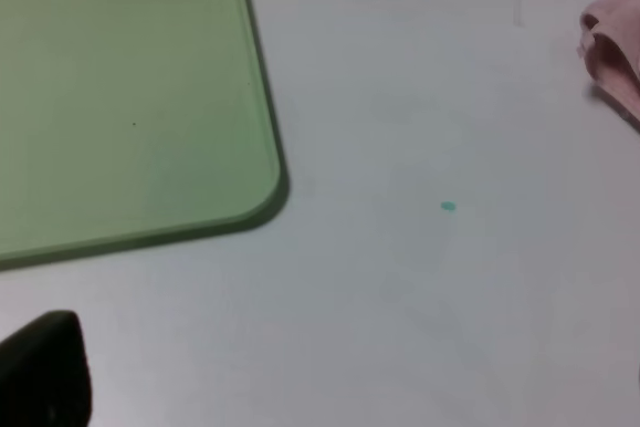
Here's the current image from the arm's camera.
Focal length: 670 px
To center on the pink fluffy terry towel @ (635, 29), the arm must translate right.
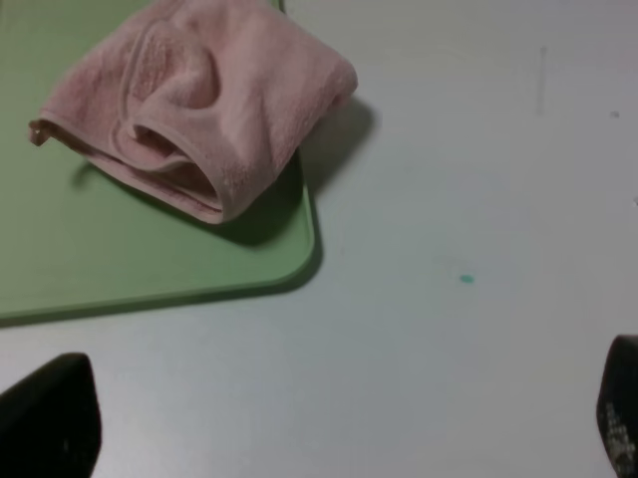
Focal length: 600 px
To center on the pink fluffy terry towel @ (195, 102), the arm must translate left.
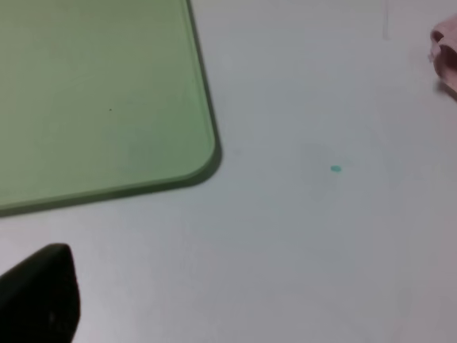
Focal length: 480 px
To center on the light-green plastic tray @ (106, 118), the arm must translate left.
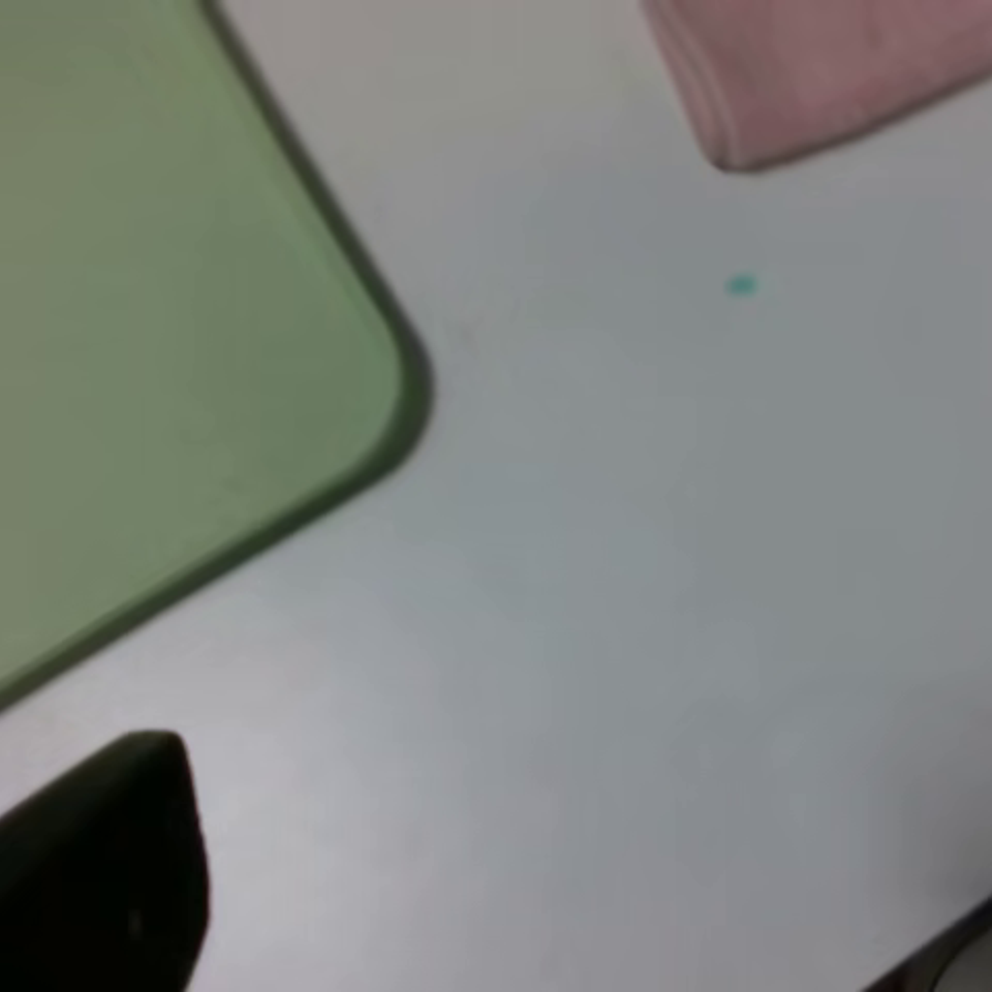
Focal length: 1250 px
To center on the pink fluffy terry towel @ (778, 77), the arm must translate right.
